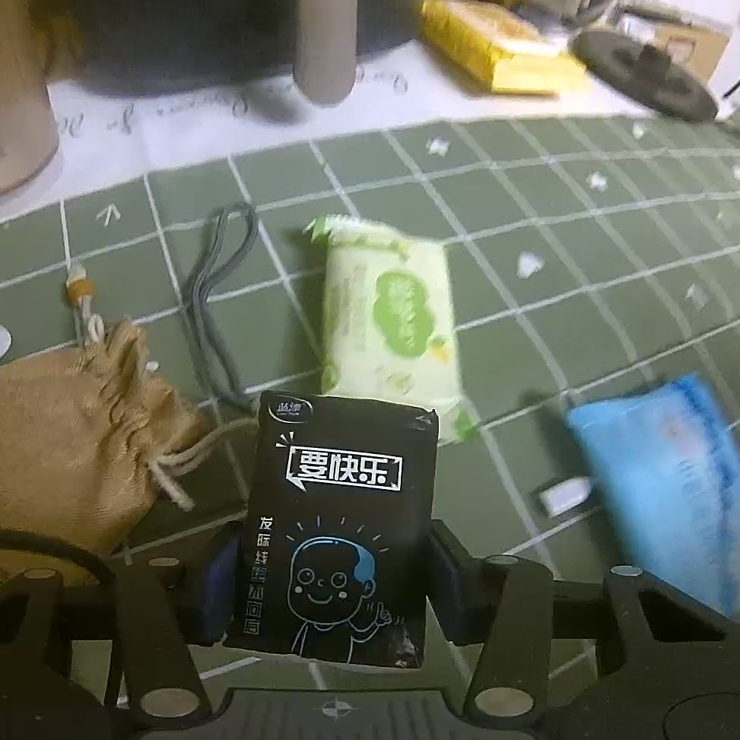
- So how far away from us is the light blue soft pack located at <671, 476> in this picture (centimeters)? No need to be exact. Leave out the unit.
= 20
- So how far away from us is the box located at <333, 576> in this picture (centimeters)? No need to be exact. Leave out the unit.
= 14
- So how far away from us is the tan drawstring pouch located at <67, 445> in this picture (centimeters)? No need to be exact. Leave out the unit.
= 19
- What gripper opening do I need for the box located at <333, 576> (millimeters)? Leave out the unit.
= 47
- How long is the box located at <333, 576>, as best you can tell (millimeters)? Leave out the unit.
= 70
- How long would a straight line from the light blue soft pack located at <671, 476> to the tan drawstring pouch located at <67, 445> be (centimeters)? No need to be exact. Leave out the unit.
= 23
